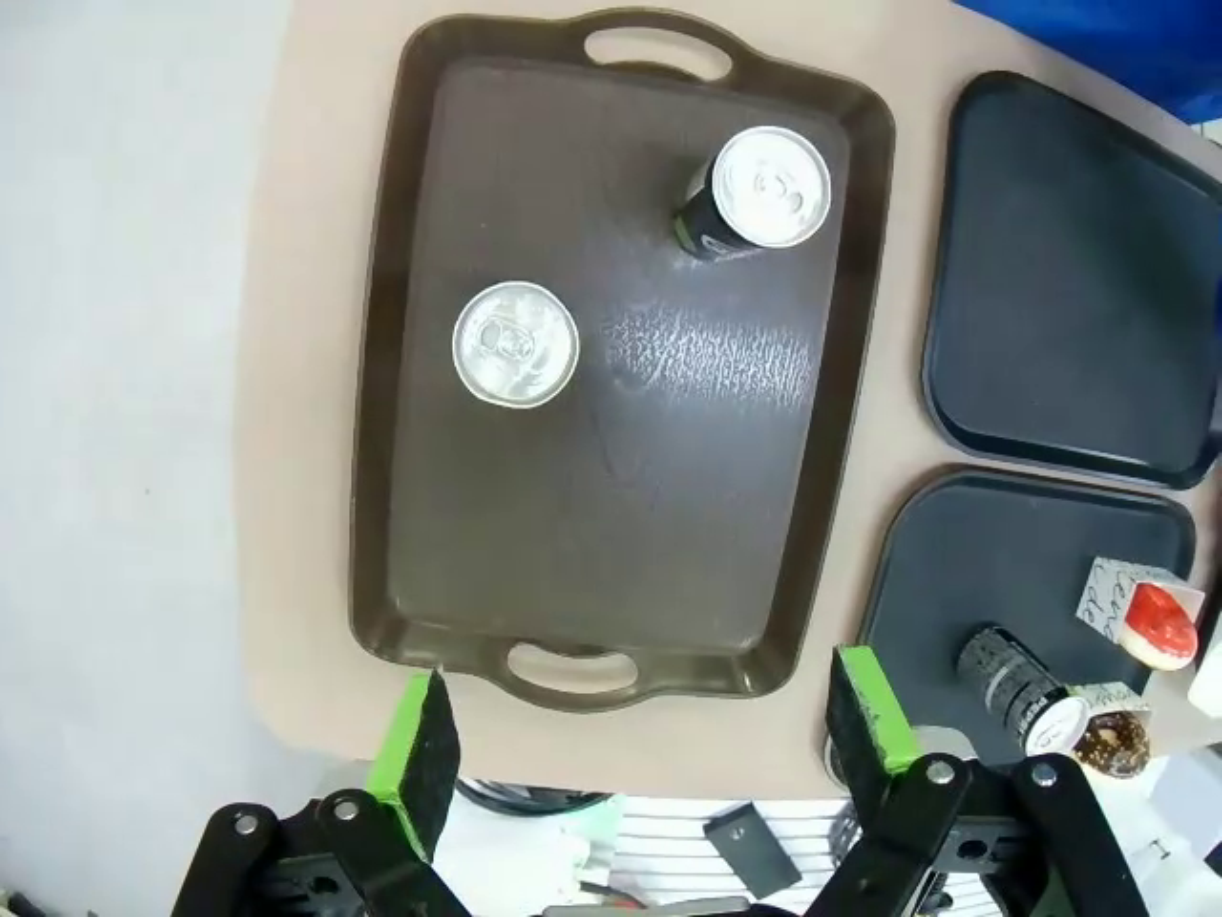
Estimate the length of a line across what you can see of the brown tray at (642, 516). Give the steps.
Real size ~ 28.5 cm
Opposite edges: (366, 329), (857, 391)
Size in pixels = sqrt((857 - 366)**2 + (391 - 329)**2) = 495 px
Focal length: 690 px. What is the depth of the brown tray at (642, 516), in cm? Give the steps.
Distance = focal length * real size / size in pixels = 690 * 28.5 / 495 = 39.7 cm
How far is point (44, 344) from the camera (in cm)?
45.3
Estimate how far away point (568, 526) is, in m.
0.421
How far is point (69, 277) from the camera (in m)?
0.438
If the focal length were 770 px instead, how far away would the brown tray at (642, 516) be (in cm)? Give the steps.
Distance = focal length * real size / size in pixels = 770 * 28.5 / 495 = 44.3 cm
